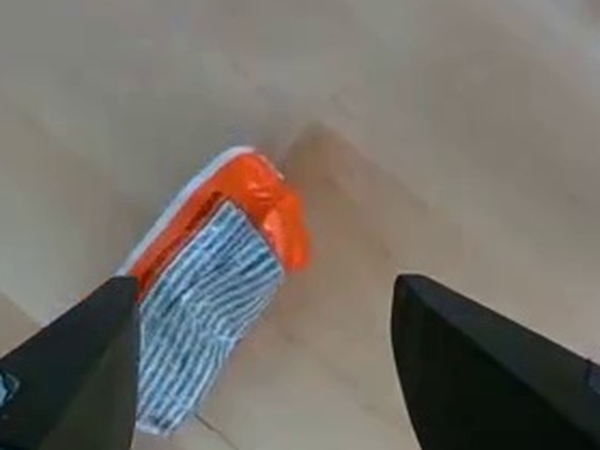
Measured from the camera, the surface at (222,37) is 16.1 centimetres away.
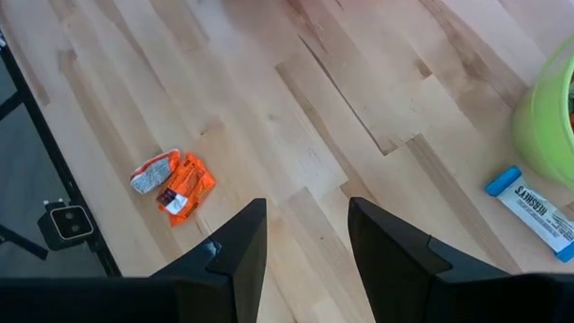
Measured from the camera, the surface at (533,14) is 29.5 centimetres away.
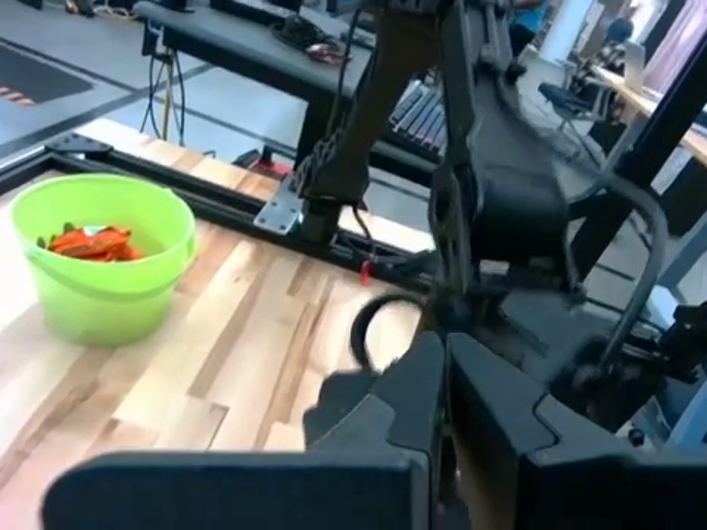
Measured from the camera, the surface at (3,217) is 59.0 centimetres away.
